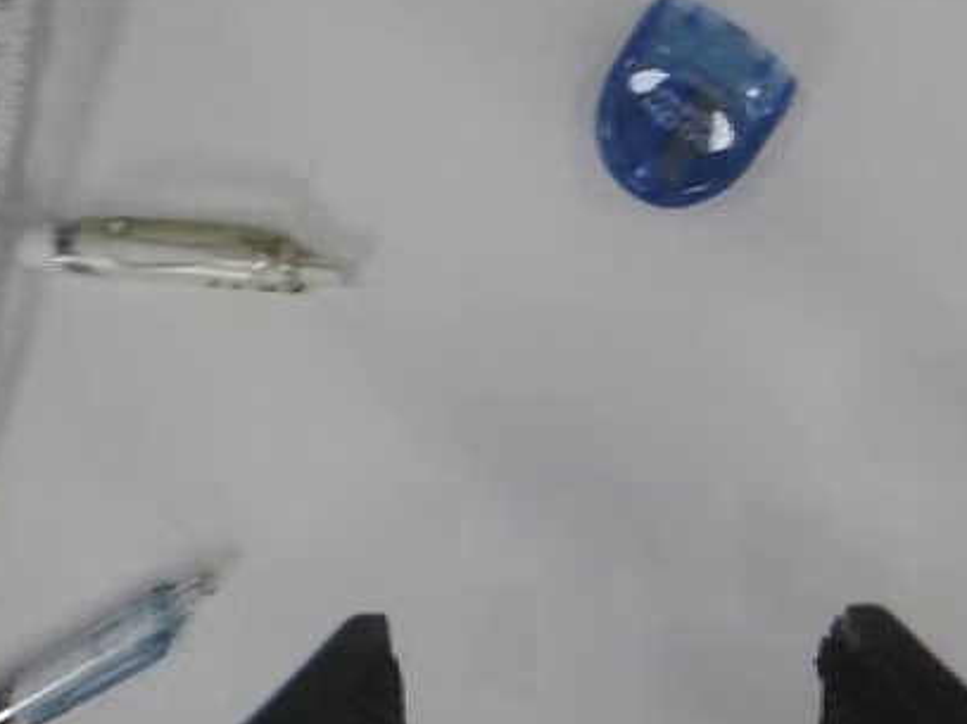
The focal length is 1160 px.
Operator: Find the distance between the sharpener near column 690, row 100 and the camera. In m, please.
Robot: 0.244 m.
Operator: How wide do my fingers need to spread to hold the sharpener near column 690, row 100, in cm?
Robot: 3.6 cm.
